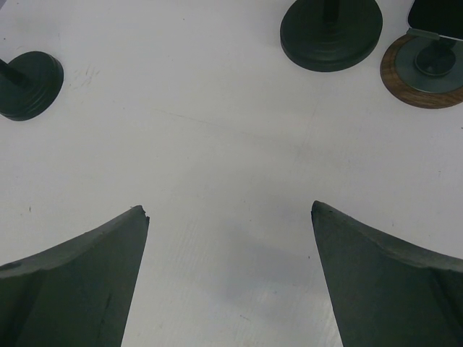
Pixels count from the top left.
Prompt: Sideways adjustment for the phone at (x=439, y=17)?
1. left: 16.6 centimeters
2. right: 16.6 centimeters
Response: 2. right: 16.6 centimeters

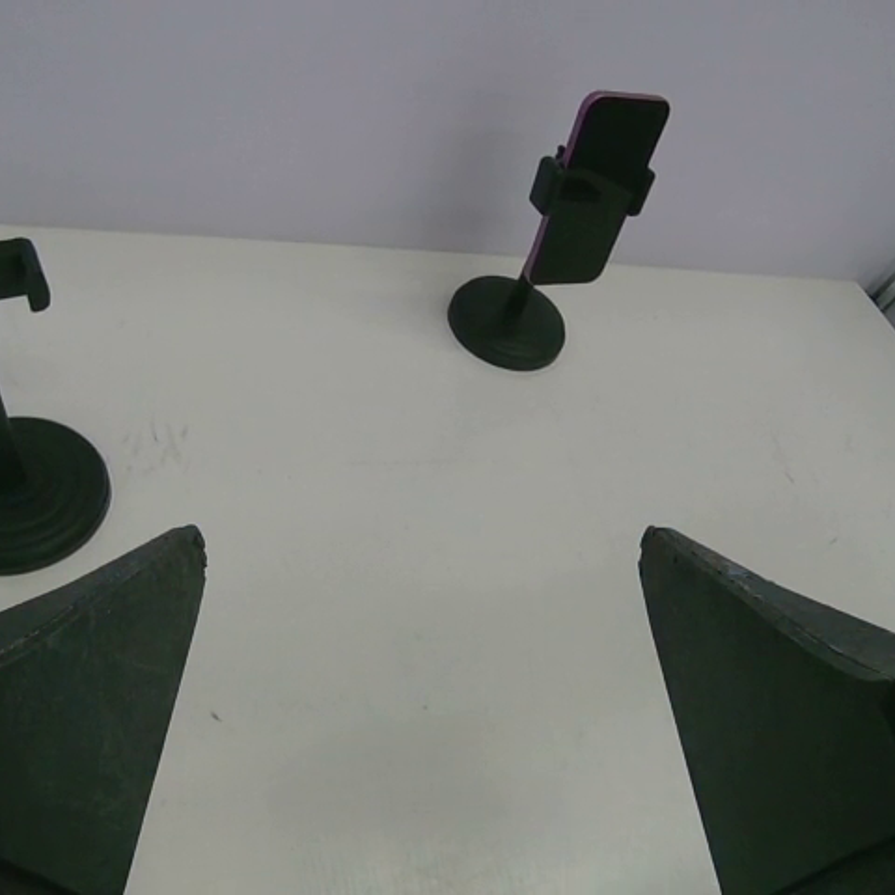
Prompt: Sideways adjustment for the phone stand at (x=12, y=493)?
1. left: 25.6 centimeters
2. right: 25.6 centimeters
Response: 1. left: 25.6 centimeters

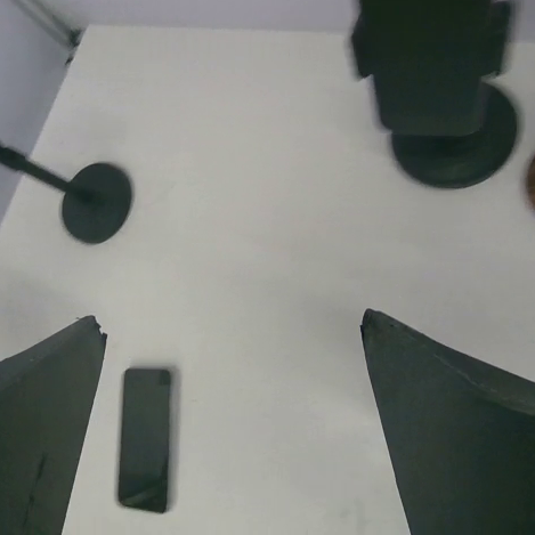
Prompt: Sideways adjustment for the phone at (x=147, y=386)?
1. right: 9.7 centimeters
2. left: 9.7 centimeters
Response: 2. left: 9.7 centimeters

